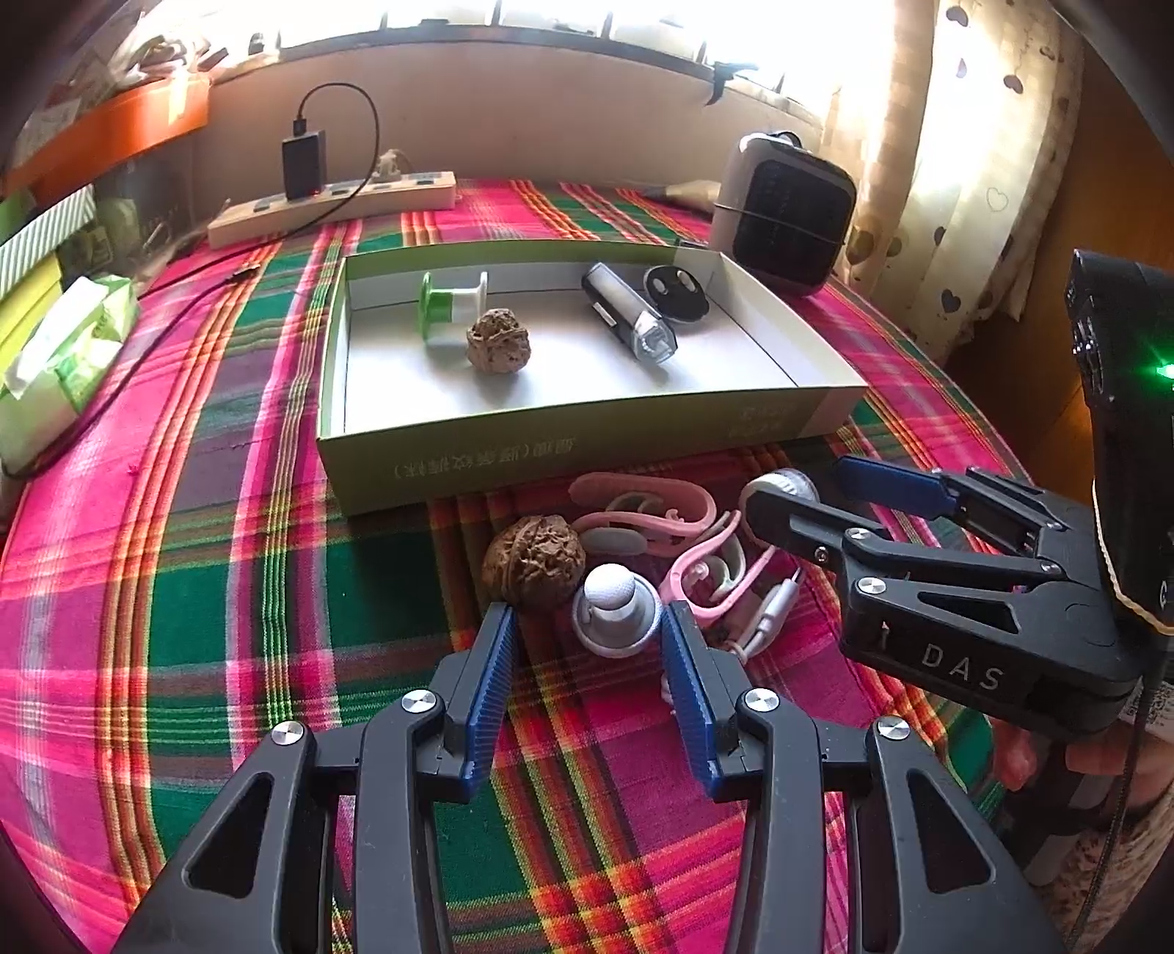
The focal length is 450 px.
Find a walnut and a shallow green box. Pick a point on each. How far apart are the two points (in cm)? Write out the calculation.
Walnut: at (532, 568), depth ≈ 11.7 cm
Shallow green box: at (413, 425), depth ≈ 11.8 cm
Difference across the image ≈ 5.1 cm
Depth difference = 11.8 - 11.7 = 0.1 cm
Total distance = √(difference across the image² + depth difference²) = √(5.1² + 0.1²) = 5.1 cm
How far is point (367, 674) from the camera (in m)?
0.110
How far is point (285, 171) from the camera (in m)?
0.263
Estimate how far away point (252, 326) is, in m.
0.195
